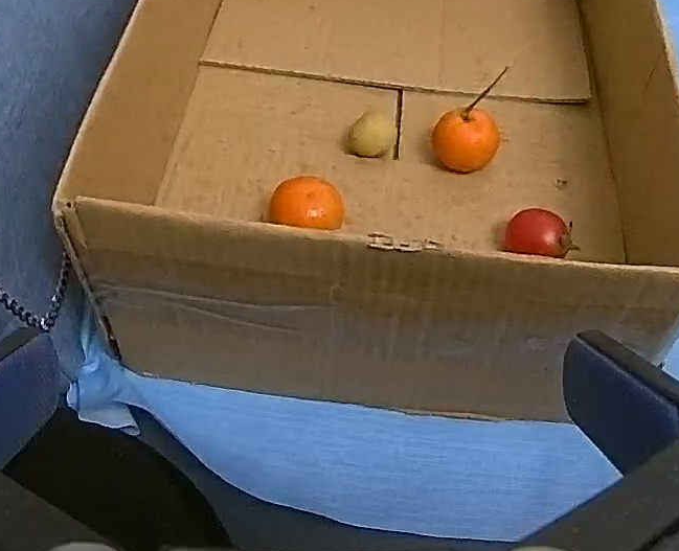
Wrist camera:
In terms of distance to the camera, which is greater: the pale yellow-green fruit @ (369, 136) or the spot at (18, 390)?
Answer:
the pale yellow-green fruit @ (369, 136)
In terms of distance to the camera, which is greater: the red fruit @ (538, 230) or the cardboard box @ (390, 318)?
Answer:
the red fruit
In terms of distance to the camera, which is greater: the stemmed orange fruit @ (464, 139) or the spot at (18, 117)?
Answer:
the stemmed orange fruit @ (464, 139)
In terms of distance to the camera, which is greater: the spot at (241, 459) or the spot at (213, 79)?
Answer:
the spot at (213, 79)
